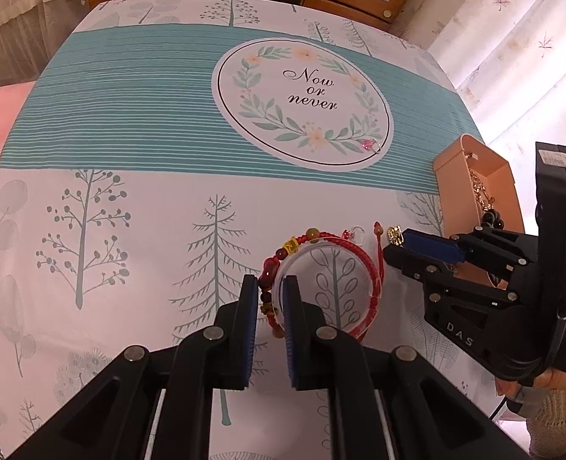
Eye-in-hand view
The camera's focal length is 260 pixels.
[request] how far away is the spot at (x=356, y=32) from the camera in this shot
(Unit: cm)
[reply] That's 33.1 cm.
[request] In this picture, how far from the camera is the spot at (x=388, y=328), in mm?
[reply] Its depth is about 186 mm.
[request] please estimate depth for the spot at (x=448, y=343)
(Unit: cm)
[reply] It's roughly 19.7 cm from the lens.
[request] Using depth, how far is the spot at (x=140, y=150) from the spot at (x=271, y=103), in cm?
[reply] Best guess: 12.7 cm.
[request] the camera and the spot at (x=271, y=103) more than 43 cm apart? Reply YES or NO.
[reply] NO
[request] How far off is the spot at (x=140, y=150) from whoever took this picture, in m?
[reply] Maybe 0.178 m.
